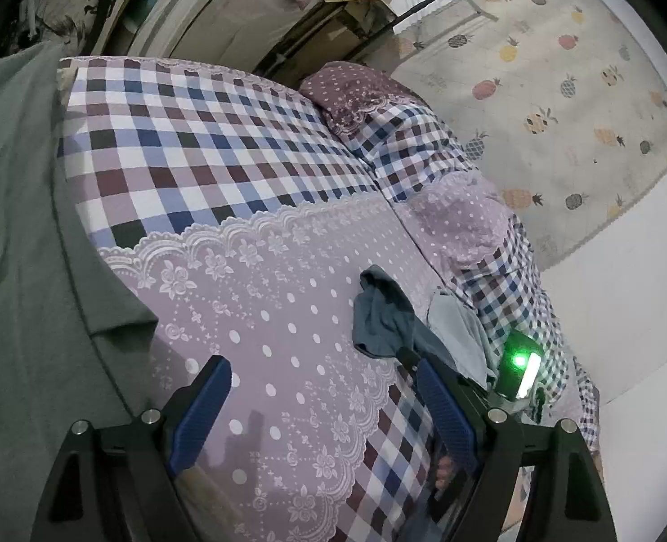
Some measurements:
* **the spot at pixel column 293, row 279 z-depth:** 26 cm
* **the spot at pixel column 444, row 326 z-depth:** 45 cm
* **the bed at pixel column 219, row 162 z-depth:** 25 cm
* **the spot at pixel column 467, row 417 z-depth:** 7 cm
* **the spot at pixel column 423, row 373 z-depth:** 10 cm
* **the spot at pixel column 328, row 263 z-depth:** 31 cm
